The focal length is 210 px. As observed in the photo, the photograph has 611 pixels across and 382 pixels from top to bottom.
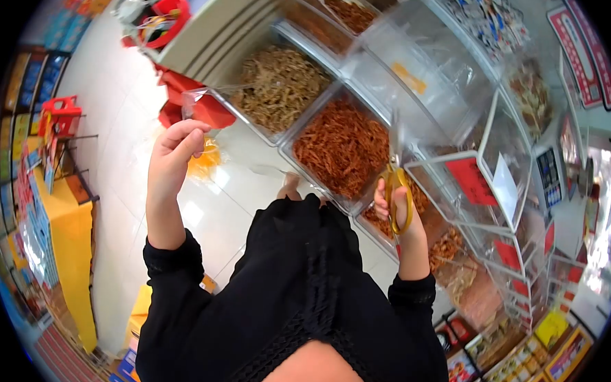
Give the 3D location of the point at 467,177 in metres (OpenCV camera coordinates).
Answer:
(0.382, -0.031, 0.393)

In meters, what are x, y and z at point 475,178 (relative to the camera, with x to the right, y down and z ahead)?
(0.389, -0.027, 0.372)

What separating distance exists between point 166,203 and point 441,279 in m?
1.16

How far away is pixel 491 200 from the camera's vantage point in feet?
1.24

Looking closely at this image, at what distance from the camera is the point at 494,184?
32.1cm

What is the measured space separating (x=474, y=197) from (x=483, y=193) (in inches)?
1.38

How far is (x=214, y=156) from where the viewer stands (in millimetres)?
1266

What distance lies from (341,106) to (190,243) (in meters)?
0.57

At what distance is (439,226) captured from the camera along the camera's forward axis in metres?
0.74

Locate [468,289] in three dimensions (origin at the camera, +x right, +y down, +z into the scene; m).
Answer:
(0.937, 0.575, 0.855)

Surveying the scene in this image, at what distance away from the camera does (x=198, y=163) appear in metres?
1.17

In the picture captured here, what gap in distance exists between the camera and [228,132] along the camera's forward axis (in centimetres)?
115.8

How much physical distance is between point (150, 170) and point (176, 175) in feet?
0.12

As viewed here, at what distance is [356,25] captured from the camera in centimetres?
49.8

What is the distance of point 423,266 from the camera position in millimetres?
333

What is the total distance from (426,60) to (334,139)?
1.370 feet

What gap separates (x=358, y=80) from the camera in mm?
542
